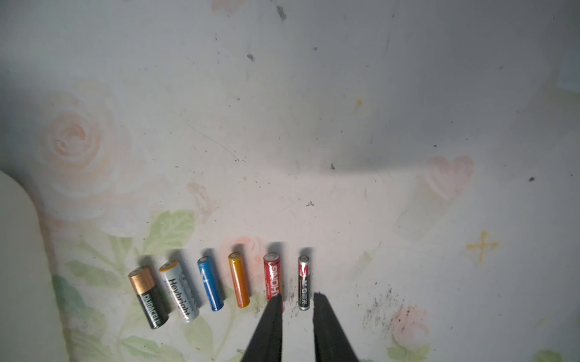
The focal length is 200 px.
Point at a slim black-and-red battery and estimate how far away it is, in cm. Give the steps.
Pixel: (303, 260)
Opposite edges: (303, 255), (303, 310)
Size in pixels = 310 − 255 = 55 px
Real size ≈ 4.5 cm
Distance from the camera = focal length × real size ÷ size in pixels = 200 × 4.5 ÷ 55 = 16.4 cm
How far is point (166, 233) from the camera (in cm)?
16.6
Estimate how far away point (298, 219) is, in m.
0.164
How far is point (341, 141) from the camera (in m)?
0.152
